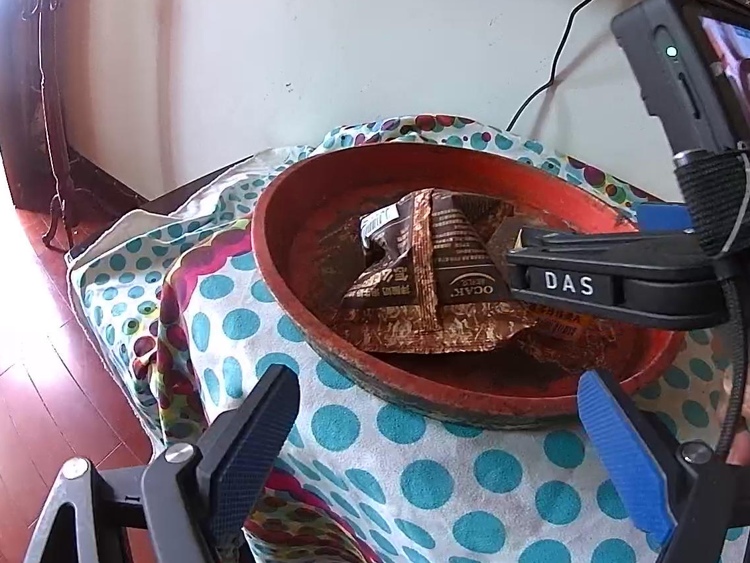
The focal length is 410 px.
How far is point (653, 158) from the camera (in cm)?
52.3
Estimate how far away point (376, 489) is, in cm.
16.9
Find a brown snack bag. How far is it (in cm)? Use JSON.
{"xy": [431, 291], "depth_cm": 21.7}
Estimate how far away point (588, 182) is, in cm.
50.6
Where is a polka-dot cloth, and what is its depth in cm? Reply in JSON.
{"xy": [468, 534], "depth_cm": 15.4}
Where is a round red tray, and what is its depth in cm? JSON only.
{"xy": [306, 237], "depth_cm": 30.6}
